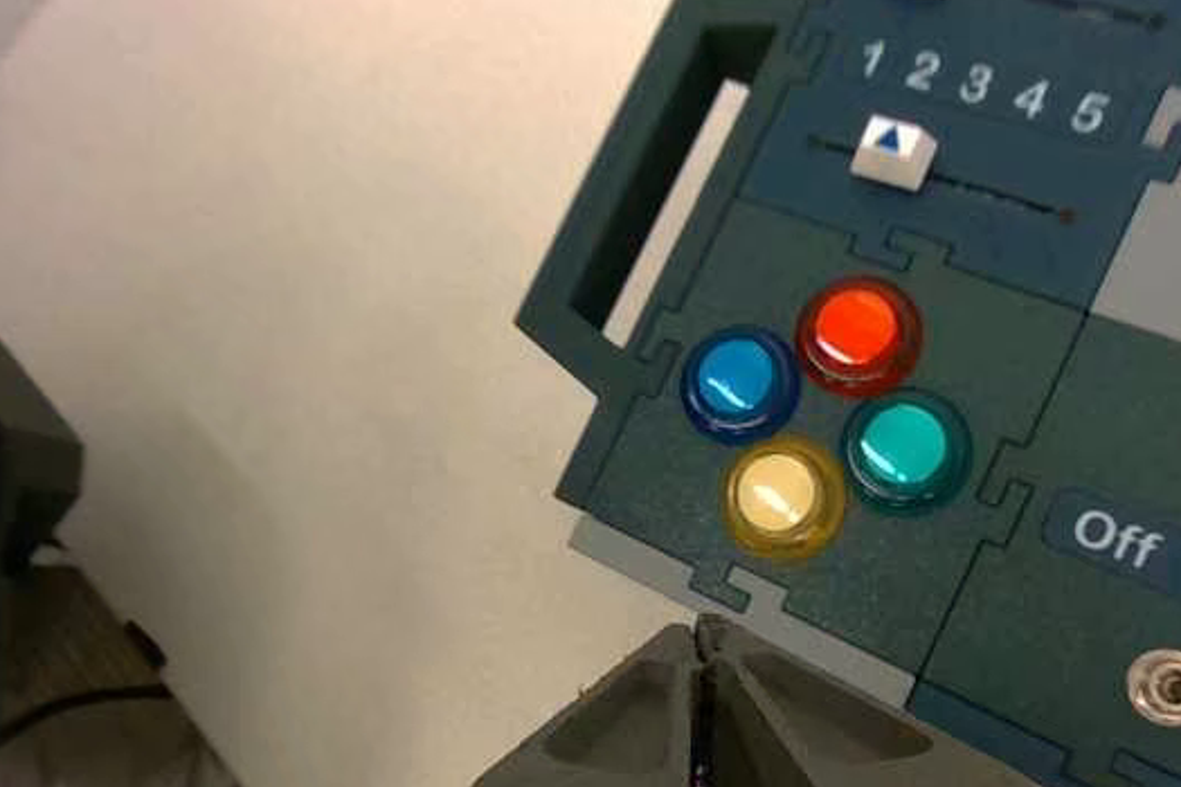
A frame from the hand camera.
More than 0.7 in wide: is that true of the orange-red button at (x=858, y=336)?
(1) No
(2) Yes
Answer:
(2) Yes
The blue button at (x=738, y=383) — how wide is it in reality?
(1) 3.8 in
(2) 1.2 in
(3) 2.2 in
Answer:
(2) 1.2 in
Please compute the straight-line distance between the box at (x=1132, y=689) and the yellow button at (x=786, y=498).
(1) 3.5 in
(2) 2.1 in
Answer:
(1) 3.5 in
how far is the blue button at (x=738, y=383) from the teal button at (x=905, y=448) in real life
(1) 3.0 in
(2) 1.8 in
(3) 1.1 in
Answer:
(2) 1.8 in
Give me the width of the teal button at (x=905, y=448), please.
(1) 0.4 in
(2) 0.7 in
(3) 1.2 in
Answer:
(3) 1.2 in
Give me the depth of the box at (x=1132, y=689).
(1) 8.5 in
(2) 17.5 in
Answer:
(1) 8.5 in
